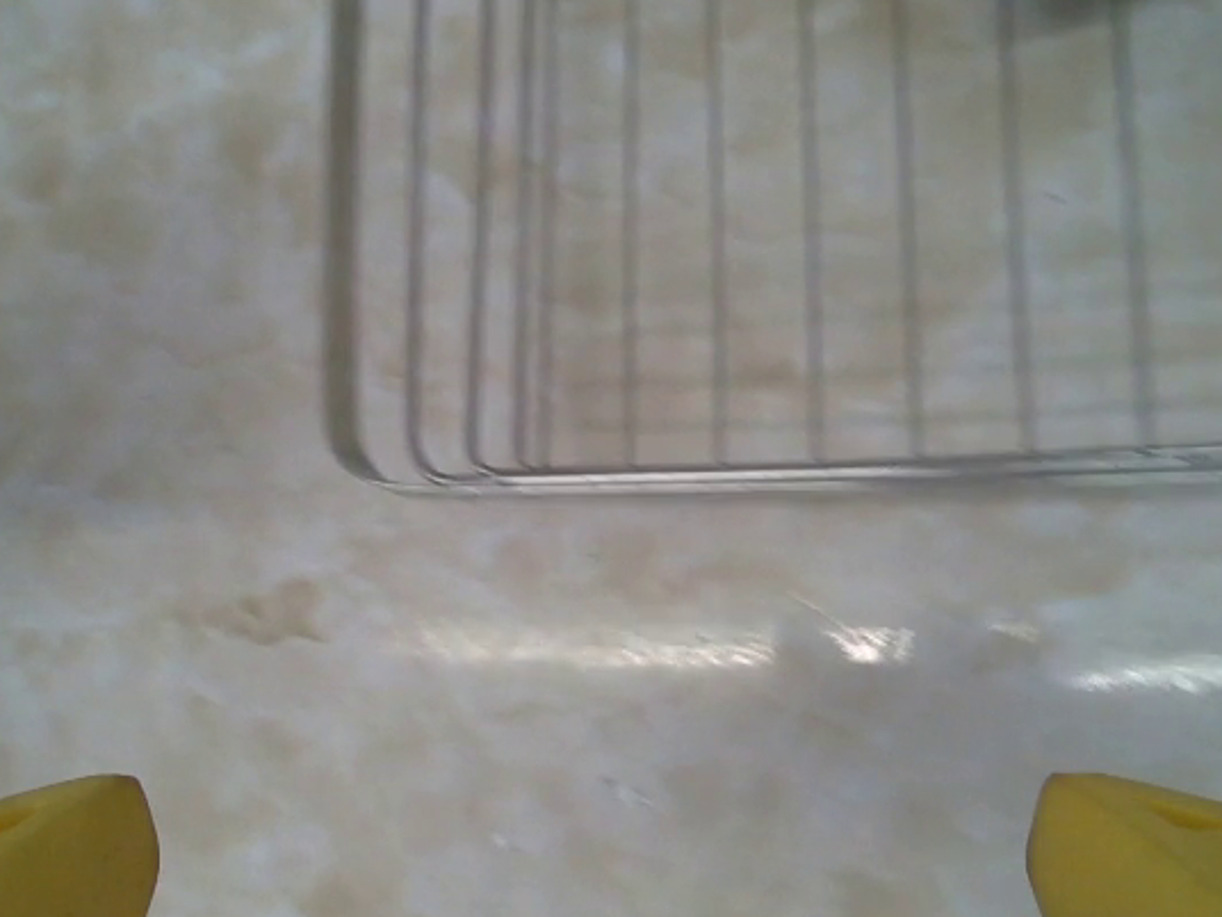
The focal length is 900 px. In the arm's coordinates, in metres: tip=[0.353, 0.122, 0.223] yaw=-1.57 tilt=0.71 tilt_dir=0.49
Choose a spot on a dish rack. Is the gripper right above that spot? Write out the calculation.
Dish rack: pixel (815, 224)
Spot straight below the gripper: (832, 691)
Gap right in the image ≈ 0.002 m
Gap up in the image ≈ 0.157 m
Image right, in the arm's axes = (cos(yaw), sin(yaw)) = (cos(-1.57), sin(-1.57)) = (0.001, -1.000)
Image up, in the arm's axes = (-sin(yaw), cos(yaw)) = (1.000, 0.001)
Move = gap right × image right + gap up × image up = 0.002 × (0.001, -1.000) + 0.157 × (1.000, 0.001) = (0.157, -0.002) m
New position = tip + move = (0.353, 0.122) + (0.157, -0.002) = (0.510, 0.120) m
Distance to move = √(0.157² + (-0.002)²) = 0.157 m
Lined up (within 0.02 m)? 0.157 ≥ 0.02, so no
